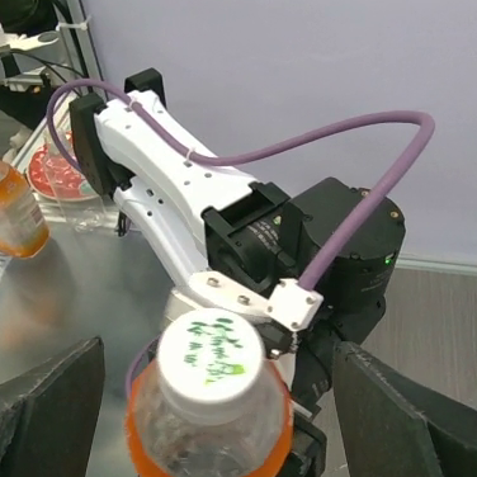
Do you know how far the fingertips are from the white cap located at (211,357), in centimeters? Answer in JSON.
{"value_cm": 1.6}
